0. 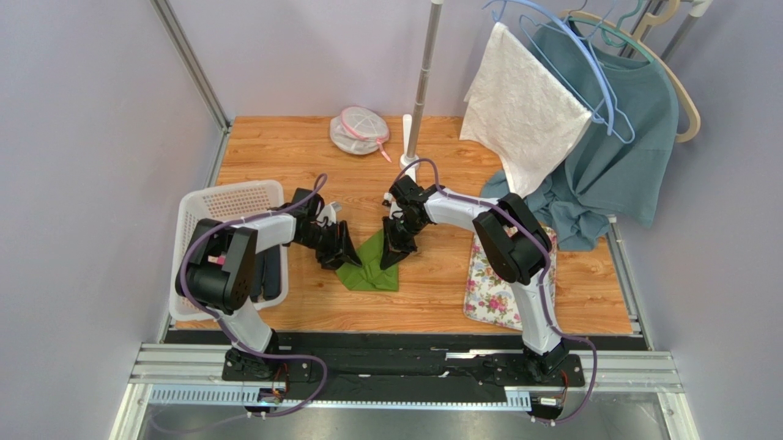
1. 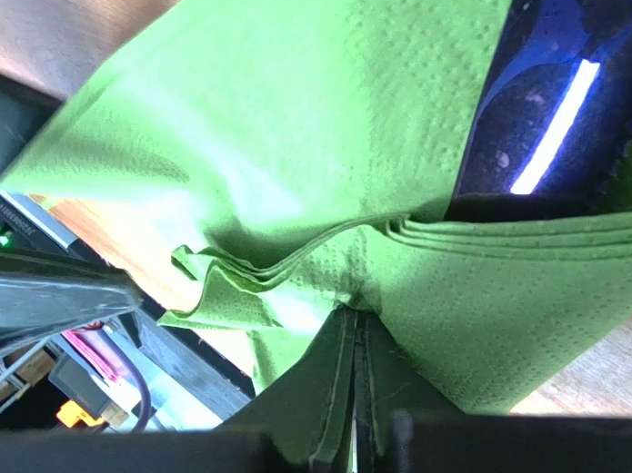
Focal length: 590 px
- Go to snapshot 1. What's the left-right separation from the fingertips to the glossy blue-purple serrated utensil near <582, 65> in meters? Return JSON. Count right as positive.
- {"right_m": 0.027}
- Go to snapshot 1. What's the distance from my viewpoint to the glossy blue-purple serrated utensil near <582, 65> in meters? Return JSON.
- {"result_m": 0.067}
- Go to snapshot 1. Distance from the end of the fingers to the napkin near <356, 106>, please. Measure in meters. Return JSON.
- {"result_m": 0.070}
